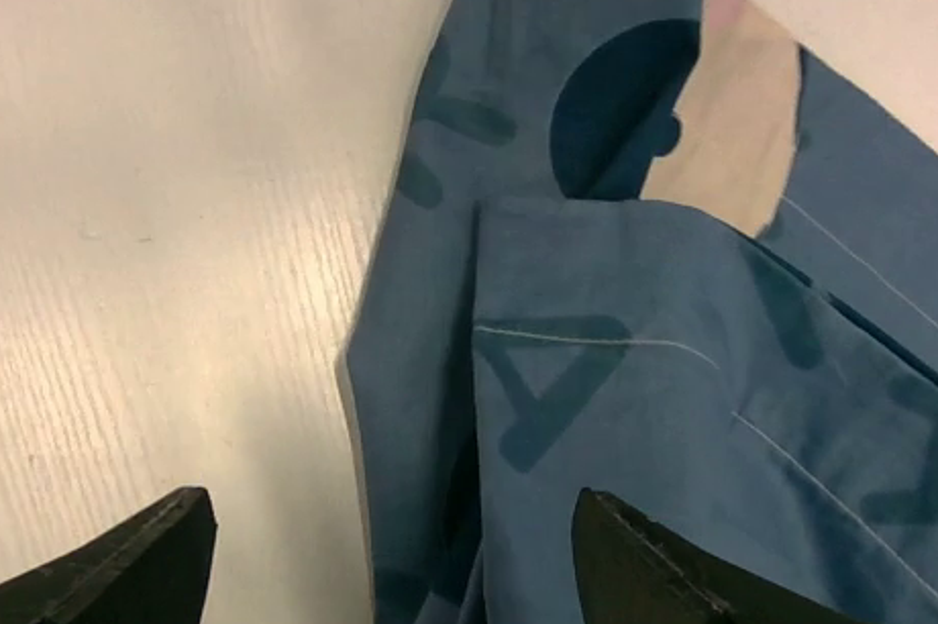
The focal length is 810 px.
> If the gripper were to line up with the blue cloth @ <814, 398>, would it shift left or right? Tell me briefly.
right
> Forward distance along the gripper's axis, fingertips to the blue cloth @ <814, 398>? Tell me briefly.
9.4 centimetres more.
